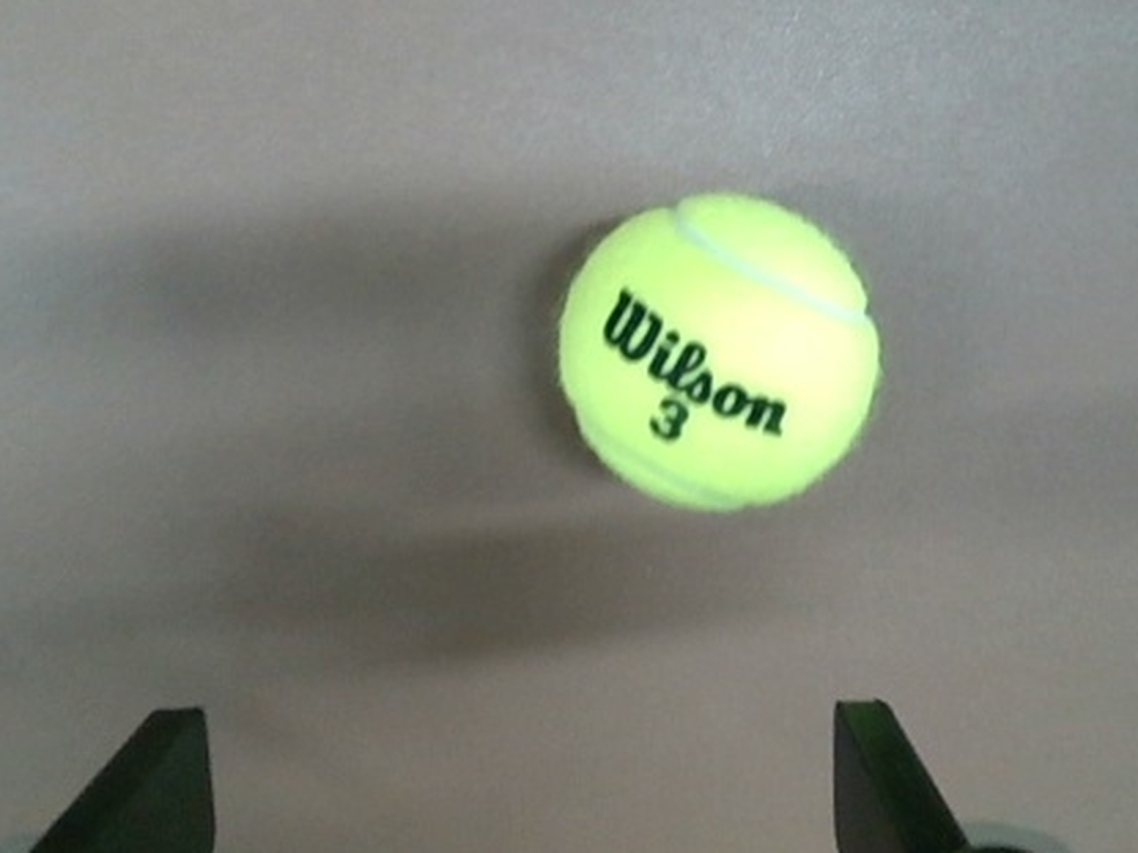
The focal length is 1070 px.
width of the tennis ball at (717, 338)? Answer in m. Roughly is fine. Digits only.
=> 0.06
